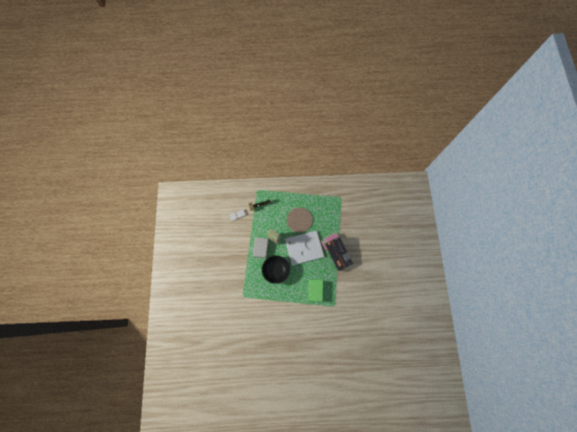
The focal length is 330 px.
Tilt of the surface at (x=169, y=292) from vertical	90 degrees
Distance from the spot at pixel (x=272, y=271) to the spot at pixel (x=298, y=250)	110 mm
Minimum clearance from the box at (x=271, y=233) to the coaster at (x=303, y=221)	51 mm
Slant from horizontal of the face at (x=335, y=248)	13 degrees
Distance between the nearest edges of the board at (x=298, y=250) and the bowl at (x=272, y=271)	16 mm
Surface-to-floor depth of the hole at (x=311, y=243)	5 mm
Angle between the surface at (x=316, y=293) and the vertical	90 degrees
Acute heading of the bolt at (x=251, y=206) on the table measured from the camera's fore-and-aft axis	75 degrees
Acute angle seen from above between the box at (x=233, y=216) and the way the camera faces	69 degrees
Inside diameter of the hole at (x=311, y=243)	43 mm
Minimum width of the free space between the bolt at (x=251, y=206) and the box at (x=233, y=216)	18 mm
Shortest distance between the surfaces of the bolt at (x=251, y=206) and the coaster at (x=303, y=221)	70 mm
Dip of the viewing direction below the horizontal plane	74 degrees
